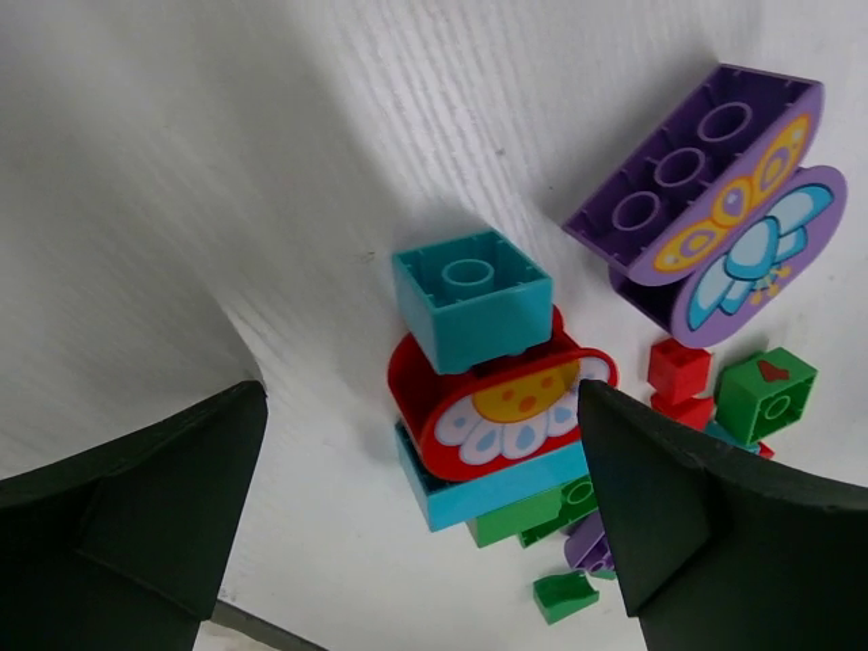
Input: How far back from the lens is the green brick at pixel (x=757, y=403)?
Output: 21.6cm
Input: Would you say the green brick at pixel (x=757, y=403) is left or right of the gripper?
Output: right
Input: Identify whether the red lego at pixel (x=680, y=369) is left or right of the gripper in the image.
Output: right
Input: How far is the red lego at pixel (x=680, y=369) beyond where the jaws currently end, along the gripper axis?
Output: 3.2cm
